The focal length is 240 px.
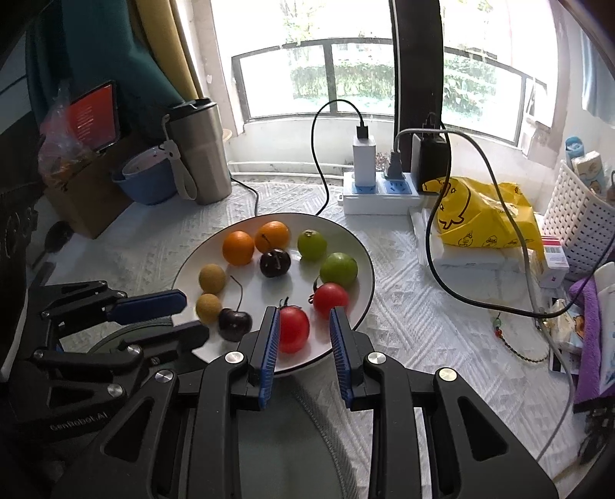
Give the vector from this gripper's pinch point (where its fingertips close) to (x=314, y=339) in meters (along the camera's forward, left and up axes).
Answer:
(0.033, -0.006, -0.027)

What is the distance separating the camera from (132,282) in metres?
0.24

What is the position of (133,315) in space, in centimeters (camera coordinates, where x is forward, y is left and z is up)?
(12.2, 11.3, -4.3)

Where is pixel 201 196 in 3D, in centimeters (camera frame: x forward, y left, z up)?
(34.1, 16.1, 8.6)

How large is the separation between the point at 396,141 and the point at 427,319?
211 mm

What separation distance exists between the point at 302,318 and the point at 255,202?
0.754 ft

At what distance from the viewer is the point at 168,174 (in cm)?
34.7

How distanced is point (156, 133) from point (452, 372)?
633 mm

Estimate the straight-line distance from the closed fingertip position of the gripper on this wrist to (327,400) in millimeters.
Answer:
71

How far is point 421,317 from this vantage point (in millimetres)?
176

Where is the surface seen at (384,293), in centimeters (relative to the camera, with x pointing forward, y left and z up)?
(19.9, -7.1, -3.8)

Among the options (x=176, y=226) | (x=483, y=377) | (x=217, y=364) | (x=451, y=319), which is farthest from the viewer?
(x=176, y=226)

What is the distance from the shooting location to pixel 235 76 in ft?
4.88

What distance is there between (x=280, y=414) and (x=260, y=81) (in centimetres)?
205.6

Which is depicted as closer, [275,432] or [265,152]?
[275,432]

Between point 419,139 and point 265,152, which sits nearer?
point 419,139

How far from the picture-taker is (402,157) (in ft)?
0.97

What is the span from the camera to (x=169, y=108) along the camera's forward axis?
0.28m

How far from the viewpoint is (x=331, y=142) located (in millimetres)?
1650

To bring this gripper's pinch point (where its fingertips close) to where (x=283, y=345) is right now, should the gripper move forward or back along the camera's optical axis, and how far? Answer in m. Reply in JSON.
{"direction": "forward", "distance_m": 0.022}

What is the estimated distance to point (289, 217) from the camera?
0.838 ft

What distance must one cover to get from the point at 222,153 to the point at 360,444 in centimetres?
38.1

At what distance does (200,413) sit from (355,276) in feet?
0.52

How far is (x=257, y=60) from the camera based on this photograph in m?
1.39

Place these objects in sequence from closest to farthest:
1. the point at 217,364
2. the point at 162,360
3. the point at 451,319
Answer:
1. the point at 217,364
2. the point at 162,360
3. the point at 451,319

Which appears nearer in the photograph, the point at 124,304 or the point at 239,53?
the point at 124,304

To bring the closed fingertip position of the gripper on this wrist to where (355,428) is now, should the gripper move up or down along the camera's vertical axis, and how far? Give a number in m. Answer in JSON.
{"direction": "down", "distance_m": 0.082}
